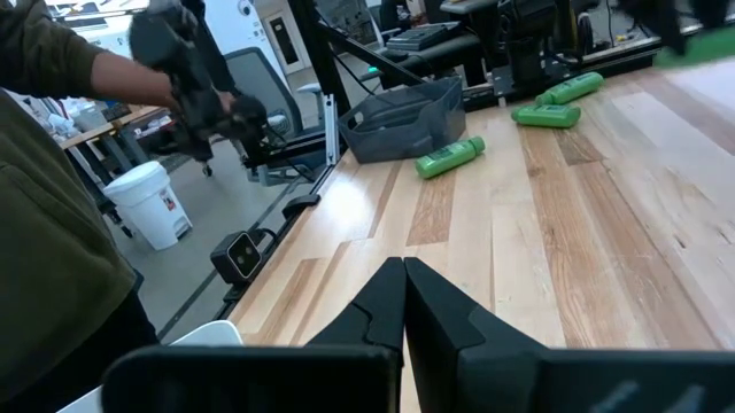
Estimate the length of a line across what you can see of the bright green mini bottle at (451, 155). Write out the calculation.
Real size ≈ 10.4 cm
Opposite edges: (417, 171), (483, 142)
Apparent size = √((483 − 417)² + (171 − 142)²) = 72 px
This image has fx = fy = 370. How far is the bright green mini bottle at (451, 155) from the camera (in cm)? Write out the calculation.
Depth = focal length × real size ÷ apparent size = 370 × 10.4 ÷ 72 = 53.4 cm
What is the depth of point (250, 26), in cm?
432.6
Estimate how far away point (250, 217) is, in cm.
286.1
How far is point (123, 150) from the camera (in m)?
3.20
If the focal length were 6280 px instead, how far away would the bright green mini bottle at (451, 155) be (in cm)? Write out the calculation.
Depth = focal length × real size ÷ apparent size = 6280 × 10.4 ÷ 72 = 907.1 cm
